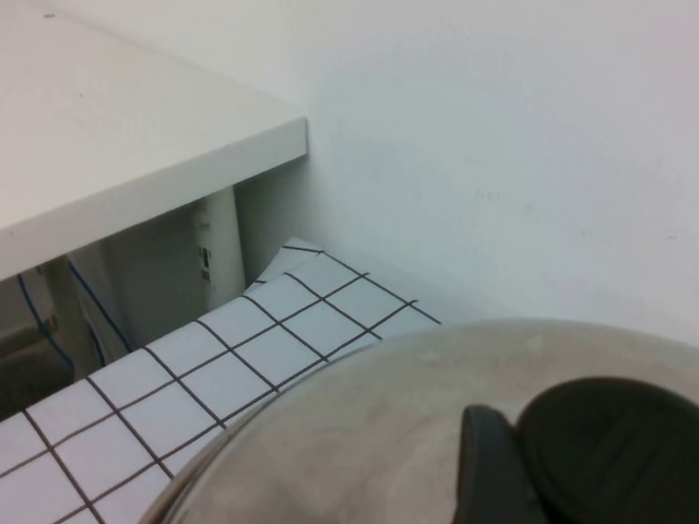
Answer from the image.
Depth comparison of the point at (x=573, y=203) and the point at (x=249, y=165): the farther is the point at (x=249, y=165).
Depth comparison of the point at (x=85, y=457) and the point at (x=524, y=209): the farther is the point at (x=524, y=209).
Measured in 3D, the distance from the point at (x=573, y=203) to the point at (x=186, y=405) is 0.260 m.
